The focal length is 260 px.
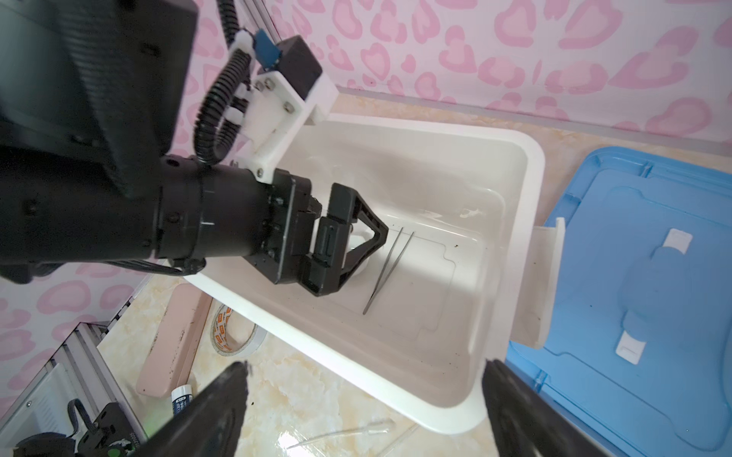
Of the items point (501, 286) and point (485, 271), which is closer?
point (501, 286)

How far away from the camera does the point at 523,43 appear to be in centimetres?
38.5

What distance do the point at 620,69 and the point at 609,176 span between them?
137mm

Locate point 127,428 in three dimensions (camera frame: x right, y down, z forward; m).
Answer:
(-0.366, 0.288, 0.395)

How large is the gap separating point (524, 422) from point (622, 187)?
16.57 inches

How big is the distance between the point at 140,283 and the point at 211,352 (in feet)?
1.098

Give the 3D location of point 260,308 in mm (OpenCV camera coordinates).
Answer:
(-93, 67, 232)

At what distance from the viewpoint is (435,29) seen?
436 mm

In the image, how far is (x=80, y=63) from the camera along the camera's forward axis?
0.076 m

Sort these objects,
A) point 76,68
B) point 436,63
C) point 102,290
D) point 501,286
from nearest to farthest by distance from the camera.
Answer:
1. point 76,68
2. point 501,286
3. point 436,63
4. point 102,290

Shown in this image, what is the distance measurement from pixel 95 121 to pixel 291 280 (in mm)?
113

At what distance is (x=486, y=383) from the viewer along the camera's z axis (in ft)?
0.300

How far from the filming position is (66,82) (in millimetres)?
79

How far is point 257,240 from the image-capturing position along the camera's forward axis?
0.168 metres

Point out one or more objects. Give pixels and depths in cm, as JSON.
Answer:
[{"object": "blue lid", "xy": [634, 277], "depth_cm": 29.7}]

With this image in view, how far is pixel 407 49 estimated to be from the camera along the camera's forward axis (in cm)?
49.2

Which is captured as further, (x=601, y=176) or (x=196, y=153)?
(x=601, y=176)

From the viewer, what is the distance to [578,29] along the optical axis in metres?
0.341
